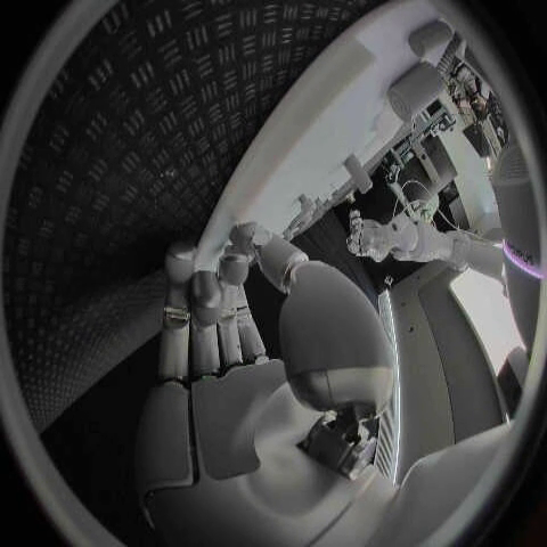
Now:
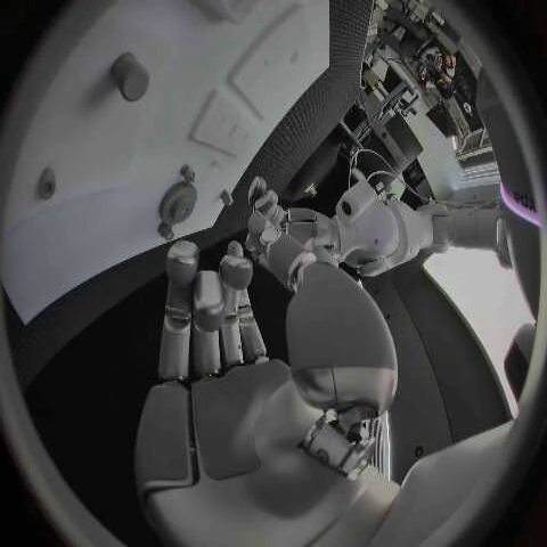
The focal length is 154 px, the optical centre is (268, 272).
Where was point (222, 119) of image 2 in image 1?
[345, 174]
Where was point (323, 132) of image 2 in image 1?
[376, 160]
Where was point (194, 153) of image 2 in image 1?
[324, 189]
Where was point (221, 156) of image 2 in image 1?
[329, 189]
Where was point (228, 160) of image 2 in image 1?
[330, 190]
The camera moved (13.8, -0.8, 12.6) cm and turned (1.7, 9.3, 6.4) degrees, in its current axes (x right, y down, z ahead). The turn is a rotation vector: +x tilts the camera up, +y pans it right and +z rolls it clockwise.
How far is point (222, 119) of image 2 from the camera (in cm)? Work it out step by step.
Match in image 1: (345, 174)
Lens distortion: too large to triangulate
Depth by eye ≈ 14.0 cm
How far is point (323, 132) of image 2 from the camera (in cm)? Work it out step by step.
Match in image 1: (376, 160)
Lens distortion: too large to triangulate
Depth by eye ≈ 45.5 cm
